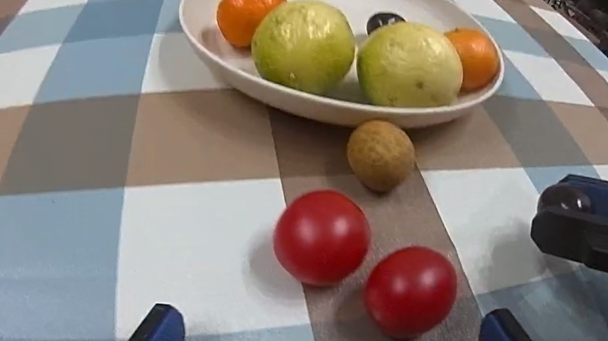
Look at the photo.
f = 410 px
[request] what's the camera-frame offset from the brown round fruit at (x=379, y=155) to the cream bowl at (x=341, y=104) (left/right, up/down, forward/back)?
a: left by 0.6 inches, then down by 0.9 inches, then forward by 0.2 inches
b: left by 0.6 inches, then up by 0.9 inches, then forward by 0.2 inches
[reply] b
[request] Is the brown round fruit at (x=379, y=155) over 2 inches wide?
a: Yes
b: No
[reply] b
